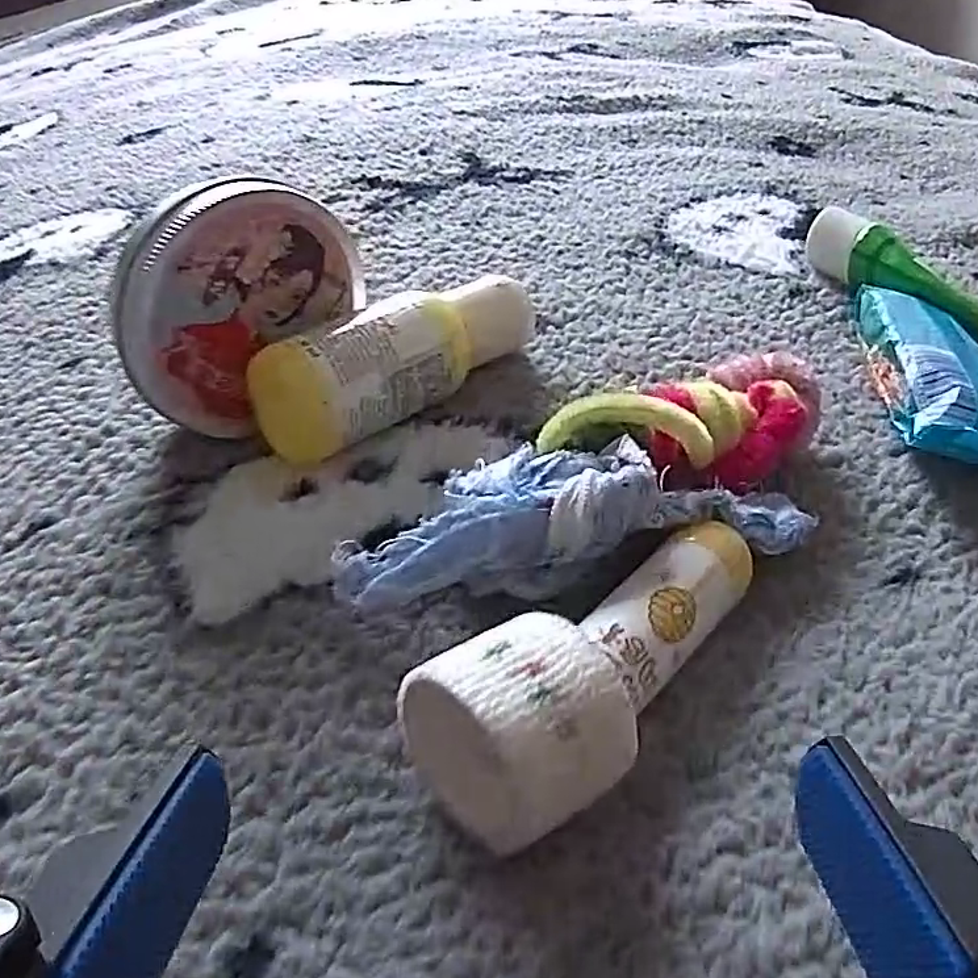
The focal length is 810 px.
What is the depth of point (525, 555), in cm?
15.7
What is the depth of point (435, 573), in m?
0.156
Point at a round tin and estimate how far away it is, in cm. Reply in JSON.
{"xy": [235, 299], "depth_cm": 18.8}
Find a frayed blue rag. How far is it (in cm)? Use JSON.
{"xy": [558, 529], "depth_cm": 15.7}
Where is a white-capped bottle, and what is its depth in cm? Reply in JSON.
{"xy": [571, 681], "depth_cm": 12.5}
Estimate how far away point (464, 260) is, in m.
0.277
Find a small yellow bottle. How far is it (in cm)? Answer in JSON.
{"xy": [387, 364], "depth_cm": 19.2}
